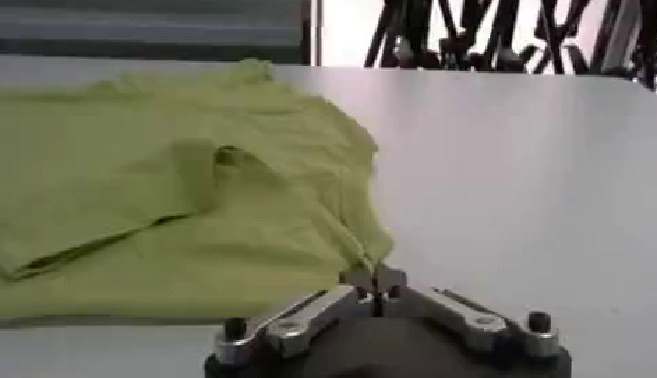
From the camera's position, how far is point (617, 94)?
50.2 cm

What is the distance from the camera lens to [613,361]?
19.3 cm

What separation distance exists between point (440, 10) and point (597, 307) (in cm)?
103.0

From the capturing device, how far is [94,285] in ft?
0.77

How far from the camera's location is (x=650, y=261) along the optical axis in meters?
0.25

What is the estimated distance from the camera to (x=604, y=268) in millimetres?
246

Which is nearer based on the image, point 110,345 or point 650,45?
point 110,345

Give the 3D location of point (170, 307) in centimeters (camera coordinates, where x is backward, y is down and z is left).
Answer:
(-21.9, 5.4, 7.2)

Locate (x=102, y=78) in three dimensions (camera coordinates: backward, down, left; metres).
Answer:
(-0.487, -0.113, 0.231)

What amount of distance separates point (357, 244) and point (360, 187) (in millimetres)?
58

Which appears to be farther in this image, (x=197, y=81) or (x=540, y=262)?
(x=197, y=81)

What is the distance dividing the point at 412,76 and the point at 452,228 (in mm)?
298

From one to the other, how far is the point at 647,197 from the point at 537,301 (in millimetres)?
159

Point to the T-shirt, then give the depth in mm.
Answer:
(119,195), 292 mm

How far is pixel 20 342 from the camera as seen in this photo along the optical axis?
0.20 meters

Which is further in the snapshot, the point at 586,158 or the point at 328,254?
the point at 586,158

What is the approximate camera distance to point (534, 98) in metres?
0.48

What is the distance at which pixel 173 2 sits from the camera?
119.3 cm
